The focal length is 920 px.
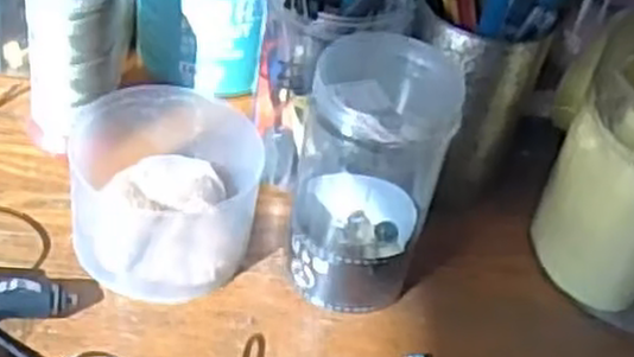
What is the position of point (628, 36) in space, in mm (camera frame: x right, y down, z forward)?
(161, -75, 521)

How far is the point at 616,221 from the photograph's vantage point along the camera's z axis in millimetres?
462

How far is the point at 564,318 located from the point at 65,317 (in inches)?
9.76

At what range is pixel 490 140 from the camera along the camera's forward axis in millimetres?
511

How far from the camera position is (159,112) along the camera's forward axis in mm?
499

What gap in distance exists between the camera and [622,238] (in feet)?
1.53

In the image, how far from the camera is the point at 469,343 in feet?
1.52

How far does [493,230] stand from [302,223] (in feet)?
0.42

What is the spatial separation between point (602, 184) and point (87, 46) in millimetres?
266

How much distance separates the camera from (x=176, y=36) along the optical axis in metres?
0.55

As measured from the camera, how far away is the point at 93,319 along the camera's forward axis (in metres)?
0.44

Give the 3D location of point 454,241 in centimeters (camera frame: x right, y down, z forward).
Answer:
(7.2, 3.4, 51.6)

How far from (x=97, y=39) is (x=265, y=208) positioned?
130mm

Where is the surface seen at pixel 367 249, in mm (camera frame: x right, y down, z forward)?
(25, 37, 487)

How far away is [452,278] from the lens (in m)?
0.49

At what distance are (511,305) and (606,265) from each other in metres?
0.05

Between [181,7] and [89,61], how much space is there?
0.233 feet

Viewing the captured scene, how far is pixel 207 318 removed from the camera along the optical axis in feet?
1.47
